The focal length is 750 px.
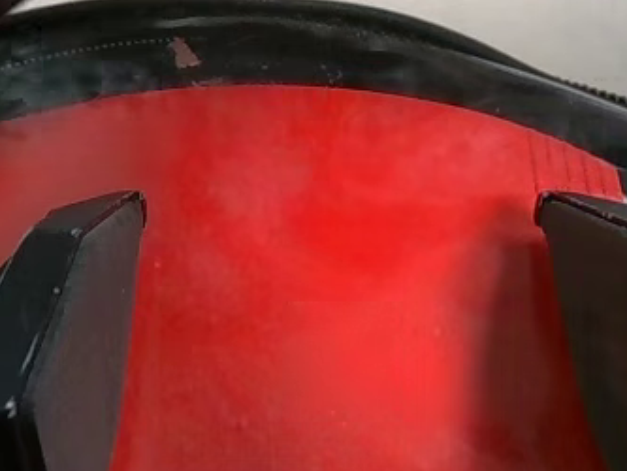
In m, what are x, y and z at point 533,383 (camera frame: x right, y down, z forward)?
(0.029, 0.019, 0.101)

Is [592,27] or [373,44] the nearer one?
[373,44]

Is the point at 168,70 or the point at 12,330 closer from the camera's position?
the point at 12,330

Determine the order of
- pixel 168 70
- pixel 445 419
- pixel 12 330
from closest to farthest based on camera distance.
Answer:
pixel 12 330 → pixel 445 419 → pixel 168 70

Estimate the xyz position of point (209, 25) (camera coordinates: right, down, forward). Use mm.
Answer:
(-19, -39, 134)

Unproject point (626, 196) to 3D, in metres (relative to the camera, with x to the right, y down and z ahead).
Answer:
(0.049, -0.006, 0.118)

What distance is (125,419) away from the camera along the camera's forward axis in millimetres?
100

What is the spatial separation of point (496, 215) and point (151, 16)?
0.07 m

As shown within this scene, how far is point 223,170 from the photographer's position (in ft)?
0.40

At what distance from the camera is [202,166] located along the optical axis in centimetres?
12.2

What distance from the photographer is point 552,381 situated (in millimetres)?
101

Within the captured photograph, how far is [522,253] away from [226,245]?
0.04 metres

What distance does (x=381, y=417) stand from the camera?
0.330 ft

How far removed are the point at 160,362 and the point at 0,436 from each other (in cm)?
4.4

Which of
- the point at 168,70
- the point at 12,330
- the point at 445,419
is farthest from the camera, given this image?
the point at 168,70

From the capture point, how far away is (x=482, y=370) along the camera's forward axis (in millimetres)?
103

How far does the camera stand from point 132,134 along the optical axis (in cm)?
12.6

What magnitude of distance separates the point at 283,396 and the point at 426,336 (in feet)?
0.07

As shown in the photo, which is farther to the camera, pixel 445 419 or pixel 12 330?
pixel 445 419

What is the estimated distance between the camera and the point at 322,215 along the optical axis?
117 millimetres

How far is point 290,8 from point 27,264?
8.0 centimetres

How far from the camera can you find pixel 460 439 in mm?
99
